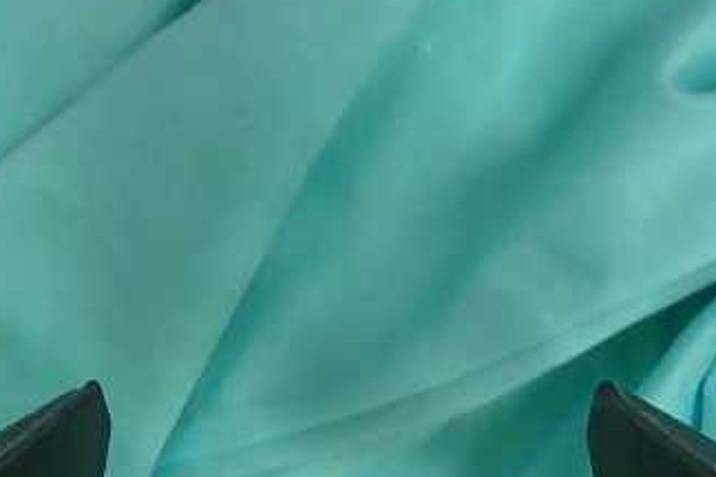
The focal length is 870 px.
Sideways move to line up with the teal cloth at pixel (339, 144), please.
It's 0.001m left.

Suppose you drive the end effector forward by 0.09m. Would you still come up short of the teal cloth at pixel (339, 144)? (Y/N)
N

